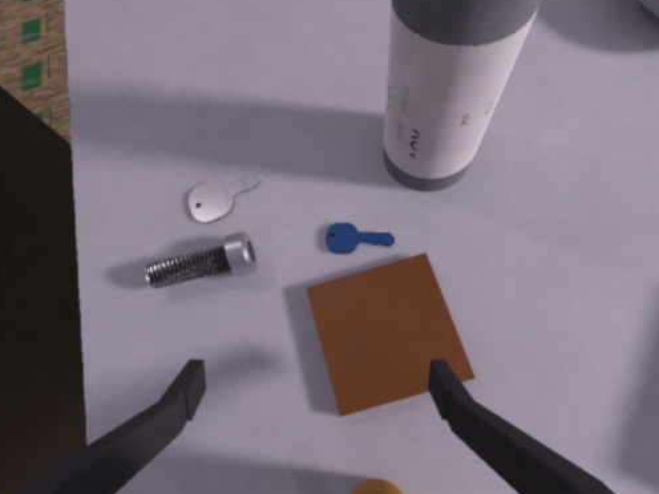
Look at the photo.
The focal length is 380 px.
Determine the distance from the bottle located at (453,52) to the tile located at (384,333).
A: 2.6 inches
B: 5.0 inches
B: 5.0 inches
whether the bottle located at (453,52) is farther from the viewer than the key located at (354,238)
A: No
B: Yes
A: No
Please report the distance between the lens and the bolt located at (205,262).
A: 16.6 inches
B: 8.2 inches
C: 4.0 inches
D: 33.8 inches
B: 8.2 inches
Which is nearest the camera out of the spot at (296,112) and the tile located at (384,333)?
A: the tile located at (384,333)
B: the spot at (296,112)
A: the tile located at (384,333)
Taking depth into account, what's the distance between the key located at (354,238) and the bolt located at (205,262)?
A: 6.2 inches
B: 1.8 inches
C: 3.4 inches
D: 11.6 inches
C: 3.4 inches
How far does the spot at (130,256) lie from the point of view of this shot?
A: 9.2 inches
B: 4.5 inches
A: 9.2 inches
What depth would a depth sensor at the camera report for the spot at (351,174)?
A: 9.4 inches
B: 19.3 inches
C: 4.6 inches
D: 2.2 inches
A: 9.4 inches
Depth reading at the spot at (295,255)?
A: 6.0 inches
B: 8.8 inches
B: 8.8 inches
